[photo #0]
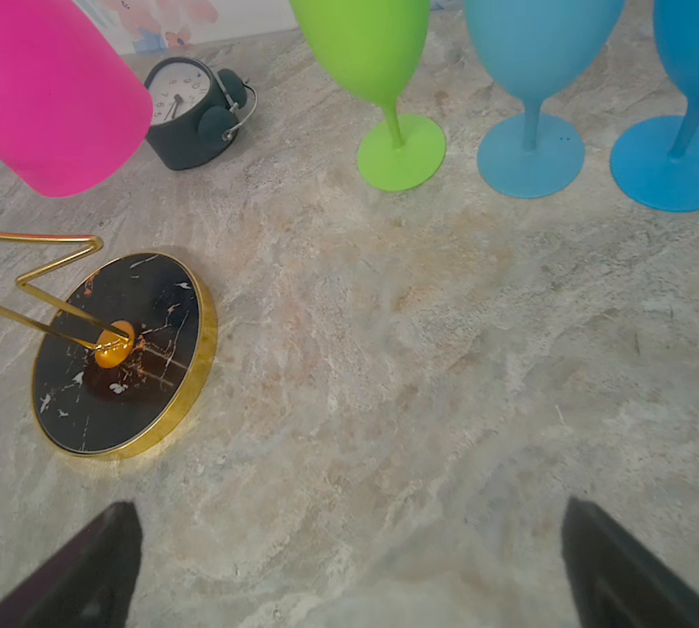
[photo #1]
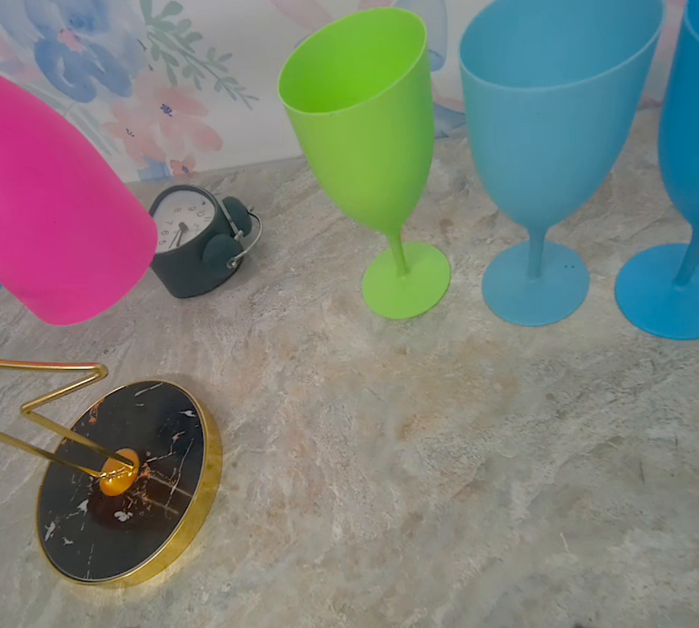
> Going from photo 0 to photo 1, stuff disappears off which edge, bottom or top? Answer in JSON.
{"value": "bottom"}
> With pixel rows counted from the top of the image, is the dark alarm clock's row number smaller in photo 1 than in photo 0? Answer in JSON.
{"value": "no"}
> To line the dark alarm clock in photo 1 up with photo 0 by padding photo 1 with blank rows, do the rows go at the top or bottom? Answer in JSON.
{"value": "bottom"}
